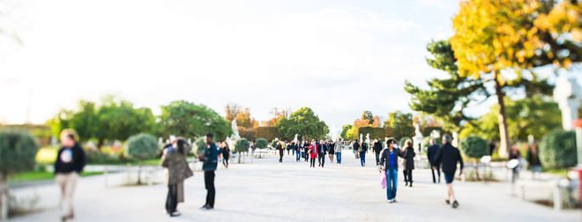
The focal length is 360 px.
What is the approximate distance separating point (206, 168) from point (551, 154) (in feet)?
24.7

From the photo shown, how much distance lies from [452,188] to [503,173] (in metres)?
2.80

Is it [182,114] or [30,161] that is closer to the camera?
[30,161]

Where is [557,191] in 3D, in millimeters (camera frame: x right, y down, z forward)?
(3171, 959, 4281)

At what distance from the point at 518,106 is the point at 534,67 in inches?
22.1

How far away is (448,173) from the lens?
8.66 m

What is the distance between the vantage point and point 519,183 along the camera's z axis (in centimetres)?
530

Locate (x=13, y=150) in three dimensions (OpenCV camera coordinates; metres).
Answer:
(-3.00, 0.43, 3.90)

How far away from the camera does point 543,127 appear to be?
4328 millimetres

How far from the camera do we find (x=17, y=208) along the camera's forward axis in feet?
13.0

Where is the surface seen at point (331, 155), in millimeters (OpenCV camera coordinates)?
(3565, 3957, 32000)

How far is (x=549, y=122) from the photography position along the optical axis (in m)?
4.27

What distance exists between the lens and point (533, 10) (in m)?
4.63

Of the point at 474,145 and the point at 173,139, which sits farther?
the point at 173,139

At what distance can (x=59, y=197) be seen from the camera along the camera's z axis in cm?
462

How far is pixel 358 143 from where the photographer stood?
103 ft

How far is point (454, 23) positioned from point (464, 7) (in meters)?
0.56

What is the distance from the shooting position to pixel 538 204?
15.3 ft

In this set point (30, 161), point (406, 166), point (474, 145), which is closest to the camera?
point (30, 161)

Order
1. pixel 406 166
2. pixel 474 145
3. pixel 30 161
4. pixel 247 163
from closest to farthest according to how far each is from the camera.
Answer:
pixel 30 161 < pixel 474 145 < pixel 406 166 < pixel 247 163

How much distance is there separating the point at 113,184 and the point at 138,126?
3.34ft

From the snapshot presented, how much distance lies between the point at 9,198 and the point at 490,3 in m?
6.81

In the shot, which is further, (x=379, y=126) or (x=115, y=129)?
(x=379, y=126)
